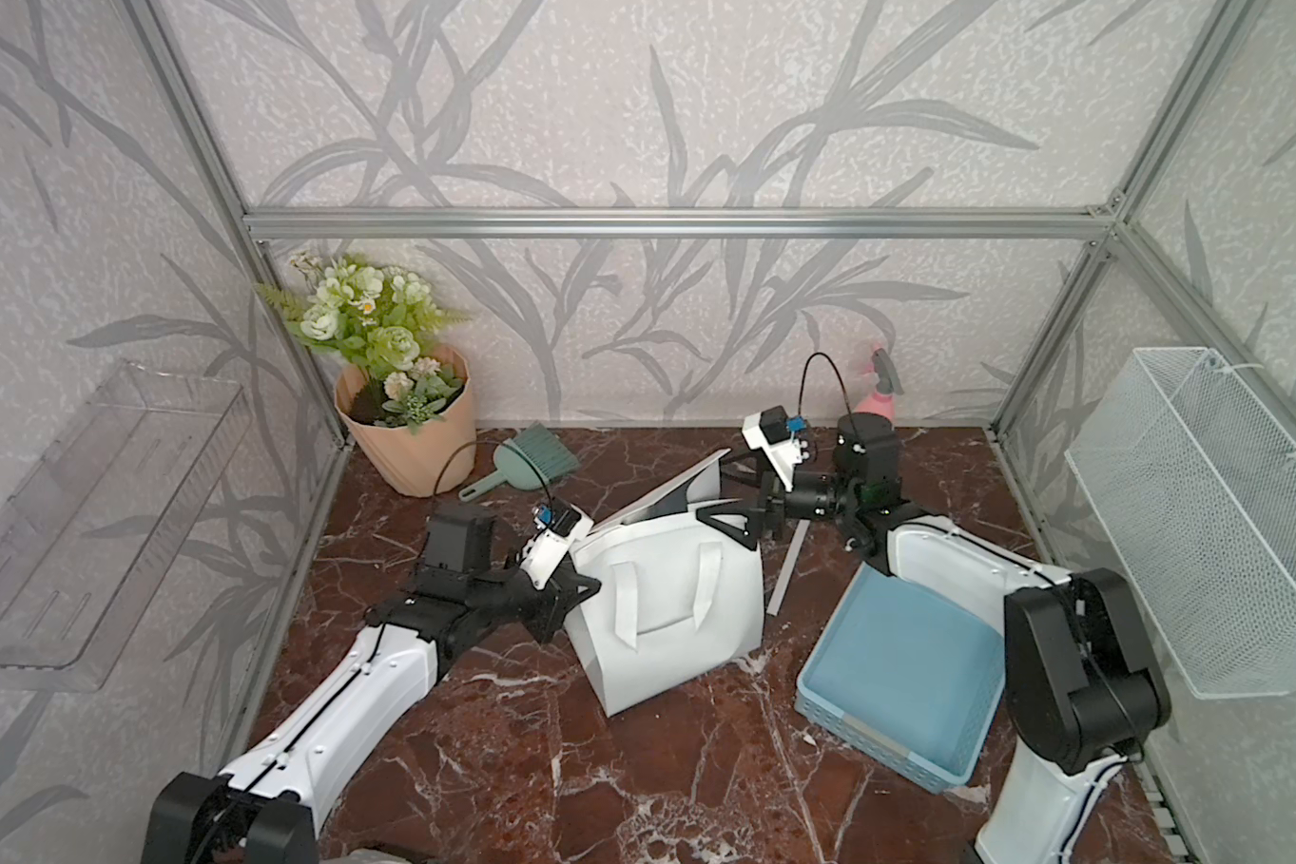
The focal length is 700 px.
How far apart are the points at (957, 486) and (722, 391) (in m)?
0.423
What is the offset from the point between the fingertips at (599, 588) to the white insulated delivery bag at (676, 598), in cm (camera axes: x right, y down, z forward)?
9.2, 1.5, 2.5
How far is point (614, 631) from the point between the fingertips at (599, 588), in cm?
5.3
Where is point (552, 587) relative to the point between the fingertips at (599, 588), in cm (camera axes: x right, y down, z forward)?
-4.4, -1.4, -8.5
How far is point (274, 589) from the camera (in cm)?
107.7
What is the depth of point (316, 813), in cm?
44.7
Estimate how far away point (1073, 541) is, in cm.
109.9
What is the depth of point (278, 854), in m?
0.404
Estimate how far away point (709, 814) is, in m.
0.830
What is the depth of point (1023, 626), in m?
0.512
